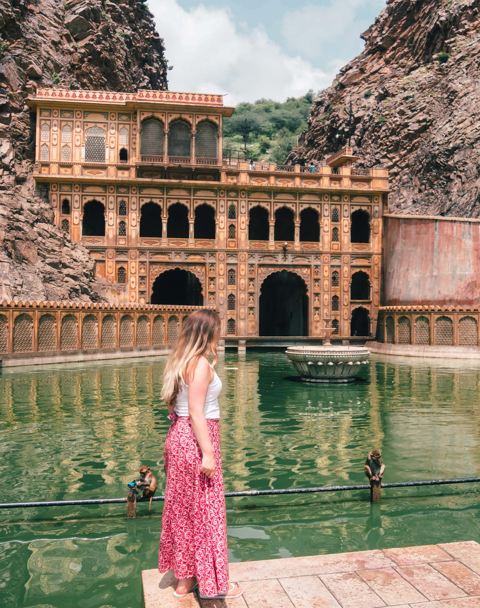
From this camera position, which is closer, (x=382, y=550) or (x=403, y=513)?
(x=382, y=550)

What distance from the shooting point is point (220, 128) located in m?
29.4

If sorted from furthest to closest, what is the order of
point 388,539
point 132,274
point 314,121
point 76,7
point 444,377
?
point 314,121 → point 76,7 → point 132,274 → point 444,377 → point 388,539

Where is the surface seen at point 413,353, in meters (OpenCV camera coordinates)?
(7.99, 2.29, 24.70)

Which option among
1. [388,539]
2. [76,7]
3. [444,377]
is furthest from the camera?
[76,7]

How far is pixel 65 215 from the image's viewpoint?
2861 centimetres

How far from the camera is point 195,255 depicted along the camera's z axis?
29.2 m

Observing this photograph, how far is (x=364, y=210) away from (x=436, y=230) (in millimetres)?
5727

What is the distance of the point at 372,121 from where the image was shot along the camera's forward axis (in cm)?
4228

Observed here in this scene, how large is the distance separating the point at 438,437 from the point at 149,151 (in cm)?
2455

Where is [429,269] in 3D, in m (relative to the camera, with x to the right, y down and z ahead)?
(9.31, -1.72, 26.38)

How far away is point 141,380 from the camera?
48.5ft

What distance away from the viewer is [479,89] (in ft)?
115

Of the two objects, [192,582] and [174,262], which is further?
[174,262]

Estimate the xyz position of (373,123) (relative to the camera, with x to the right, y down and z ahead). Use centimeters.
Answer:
(1050, -1419, 4206)

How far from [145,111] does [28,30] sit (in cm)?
1021

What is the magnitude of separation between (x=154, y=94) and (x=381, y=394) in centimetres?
2238

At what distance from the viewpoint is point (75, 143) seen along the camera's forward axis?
95.6 ft

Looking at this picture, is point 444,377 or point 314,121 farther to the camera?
point 314,121

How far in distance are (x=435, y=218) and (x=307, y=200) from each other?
7.36 m

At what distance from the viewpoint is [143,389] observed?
13000 mm

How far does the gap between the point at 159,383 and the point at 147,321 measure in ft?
35.6

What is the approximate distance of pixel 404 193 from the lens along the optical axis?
38.8 metres
